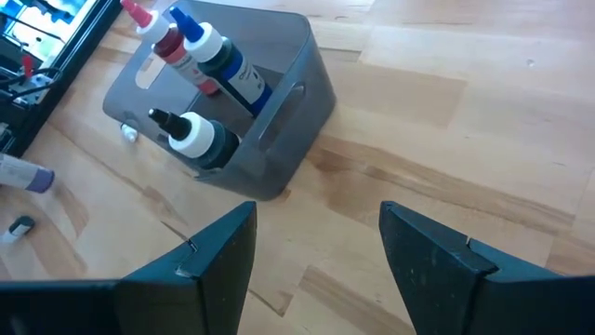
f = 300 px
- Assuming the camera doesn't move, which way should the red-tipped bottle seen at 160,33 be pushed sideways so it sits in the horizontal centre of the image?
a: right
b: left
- a: right
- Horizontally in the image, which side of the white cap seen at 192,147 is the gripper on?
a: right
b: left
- a: right
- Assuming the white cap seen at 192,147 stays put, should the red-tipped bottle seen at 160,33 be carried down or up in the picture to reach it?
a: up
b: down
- b: down
